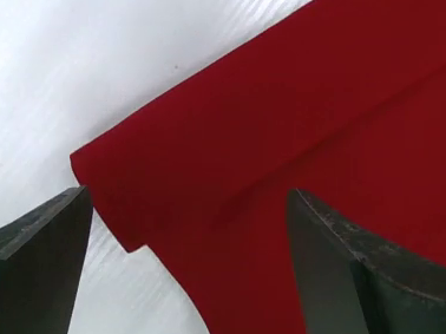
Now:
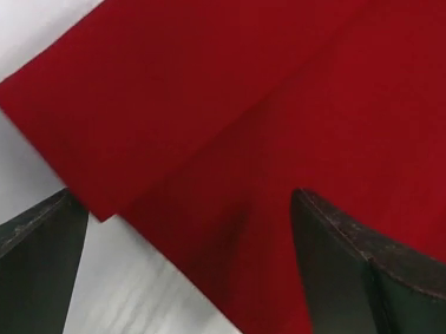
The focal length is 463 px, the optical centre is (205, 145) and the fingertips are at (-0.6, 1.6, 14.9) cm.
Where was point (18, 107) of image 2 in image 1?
[87, 168]
